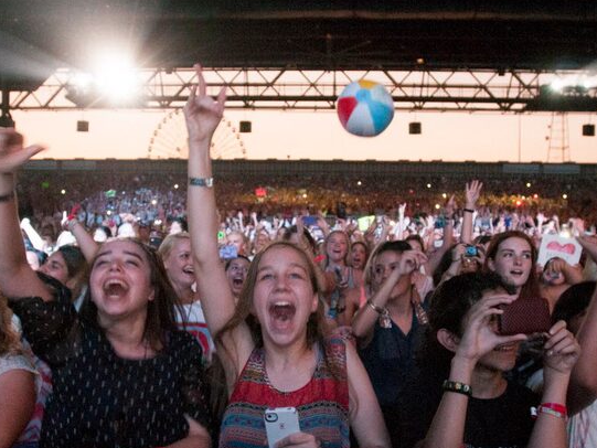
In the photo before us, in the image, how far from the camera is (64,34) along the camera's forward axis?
12663 mm

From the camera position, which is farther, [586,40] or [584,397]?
[586,40]

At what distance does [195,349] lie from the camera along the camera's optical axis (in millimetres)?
2656

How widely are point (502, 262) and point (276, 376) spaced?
2.54m

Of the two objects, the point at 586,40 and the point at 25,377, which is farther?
the point at 586,40

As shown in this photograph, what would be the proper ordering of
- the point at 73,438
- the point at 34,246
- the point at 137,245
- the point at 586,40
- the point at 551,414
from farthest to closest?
1. the point at 586,40
2. the point at 34,246
3. the point at 137,245
4. the point at 73,438
5. the point at 551,414

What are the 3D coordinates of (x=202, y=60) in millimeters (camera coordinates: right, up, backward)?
(-2060, 3506, -16176)

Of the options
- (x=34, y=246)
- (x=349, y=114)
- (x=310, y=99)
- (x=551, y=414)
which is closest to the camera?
(x=551, y=414)

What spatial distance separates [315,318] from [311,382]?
0.92 ft

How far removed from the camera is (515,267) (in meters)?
4.56

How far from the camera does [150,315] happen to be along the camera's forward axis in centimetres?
274

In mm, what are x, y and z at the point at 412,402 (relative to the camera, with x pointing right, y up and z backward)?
(351, -552, -2323)

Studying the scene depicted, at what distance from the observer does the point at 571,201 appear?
41883 millimetres

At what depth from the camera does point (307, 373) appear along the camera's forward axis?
243cm

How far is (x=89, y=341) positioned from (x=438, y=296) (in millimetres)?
1212

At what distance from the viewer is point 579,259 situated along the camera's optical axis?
5.41 m

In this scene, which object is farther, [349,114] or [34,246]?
[34,246]

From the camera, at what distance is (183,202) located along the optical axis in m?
34.7

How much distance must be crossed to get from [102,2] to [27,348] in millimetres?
8424

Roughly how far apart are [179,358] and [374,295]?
5.52ft

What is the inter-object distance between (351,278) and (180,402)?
4340 mm

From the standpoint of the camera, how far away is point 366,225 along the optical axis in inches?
384

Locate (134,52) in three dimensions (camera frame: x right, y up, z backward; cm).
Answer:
(-288, 300, -1320)
